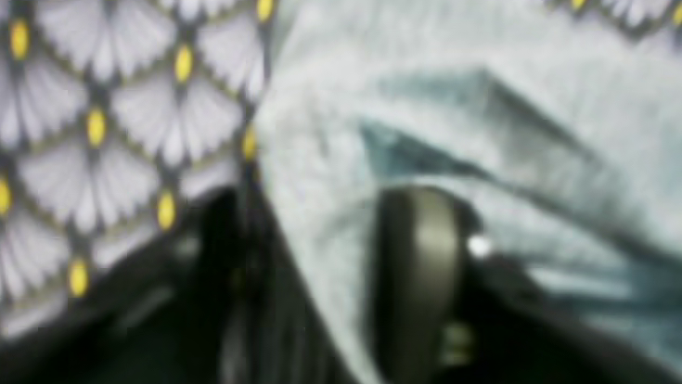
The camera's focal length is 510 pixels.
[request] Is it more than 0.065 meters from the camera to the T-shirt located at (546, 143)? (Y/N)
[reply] Y.
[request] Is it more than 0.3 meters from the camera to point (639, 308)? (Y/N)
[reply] N.
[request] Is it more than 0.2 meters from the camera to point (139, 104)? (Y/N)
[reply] N.
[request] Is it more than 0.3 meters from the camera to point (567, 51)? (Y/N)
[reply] N.
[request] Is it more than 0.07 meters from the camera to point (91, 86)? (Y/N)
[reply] Y.
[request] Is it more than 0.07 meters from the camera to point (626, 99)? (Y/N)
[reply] Y.
